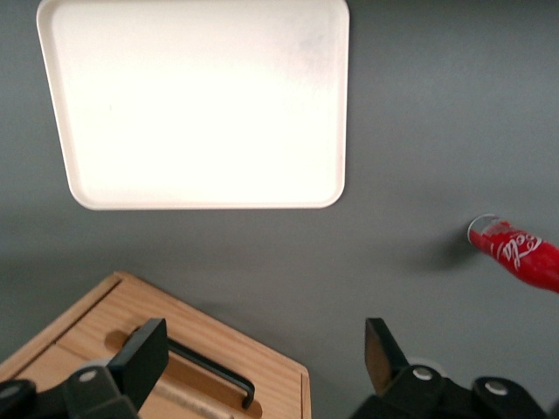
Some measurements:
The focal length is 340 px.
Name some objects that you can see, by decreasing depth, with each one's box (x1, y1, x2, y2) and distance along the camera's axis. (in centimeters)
- white tray: [37, 0, 349, 210], 43.7 cm
- wooden box: [0, 272, 311, 419], 39.9 cm
- red Coca-Cola bottle: [467, 215, 559, 292], 35.6 cm

